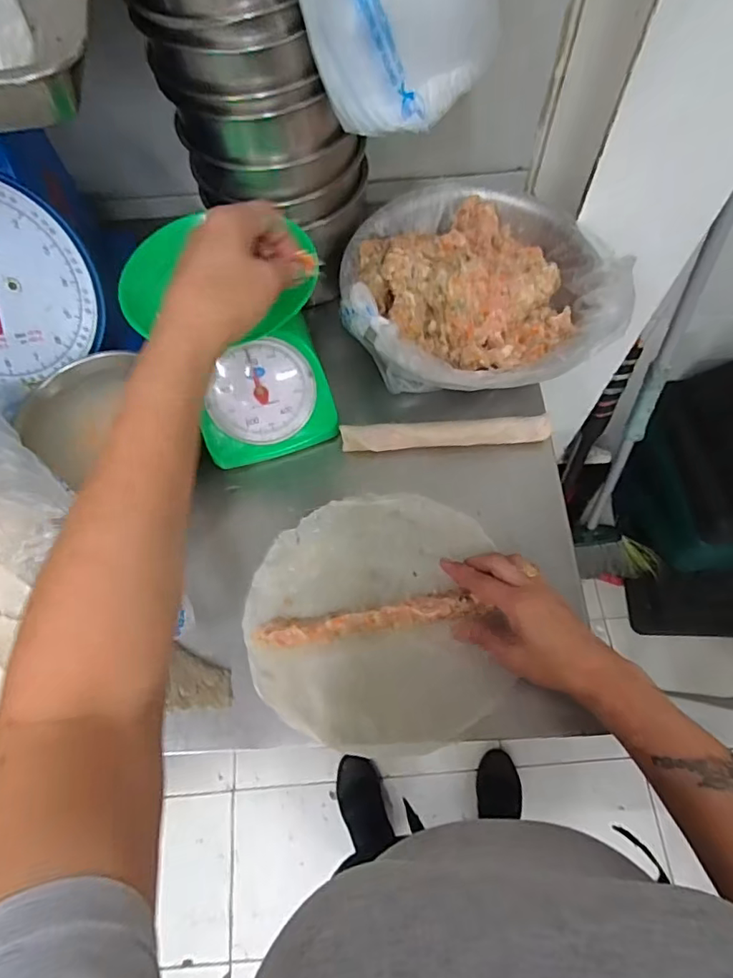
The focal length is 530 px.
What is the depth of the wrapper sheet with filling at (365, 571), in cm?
47.3
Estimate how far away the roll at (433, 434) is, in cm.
53.3
